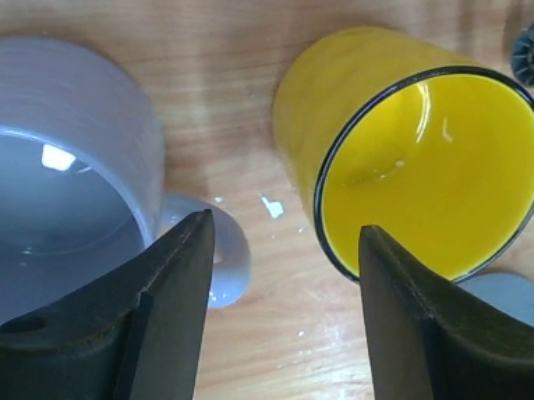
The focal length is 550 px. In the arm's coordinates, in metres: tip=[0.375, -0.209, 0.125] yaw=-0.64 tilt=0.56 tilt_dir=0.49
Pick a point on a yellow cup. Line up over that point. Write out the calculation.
Yellow cup: pixel (407, 138)
Where the gripper would land: (226, 117)
Gap right in the image ≈ 0.087 m
Gap up in the image ≈ -0.013 m
Image right, in the arm's axes = (cos(yaw), sin(yaw)) = (cos(-0.64), sin(-0.64)) = (0.802, -0.597)
Image up, in the arm's axes = (-sin(yaw), cos(yaw)) = (0.597, 0.802)
Move = gap right × image right + gap up × image up = 0.087 × (0.802, -0.597) + (-0.013) × (0.597, 0.802) = (0.062, -0.062) m
New position = tip + move = (0.375, -0.209) + (0.062, -0.062) = (0.437, -0.271) m
Distance to move = √(0.062² + (-0.062)²) = 0.088 m
Lined up to begin with (within 0.02 m)? 0.088 ≥ 0.02, so no
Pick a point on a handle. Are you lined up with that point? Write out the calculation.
Handle: pixel (230, 278)
Where the gripper would land: (226, 117)
Gap right in the image ≈ -0.010 m
Gap up in the image ≈ -0.040 m
Image right, in the arm's axes = (cos(yaw), sin(yaw)) = (cos(-0.64), sin(-0.64)) = (0.802, -0.597)
Image up, in the arm's axes = (-sin(yaw), cos(yaw)) = (0.597, 0.802)
Move = gap right × image right + gap up × image up = -0.010 × (0.802, -0.597) + (-0.040) × (0.597, 0.802) = (-0.032, -0.026) m
New position = tip + move = (0.375, -0.209) + (-0.032, -0.026) = (0.343, -0.235) m
Distance to move = √((-0.032)² + (-0.026)²) = 0.041 m
Lined up (within 0.02 m)? 0.041 ≥ 0.02, so no
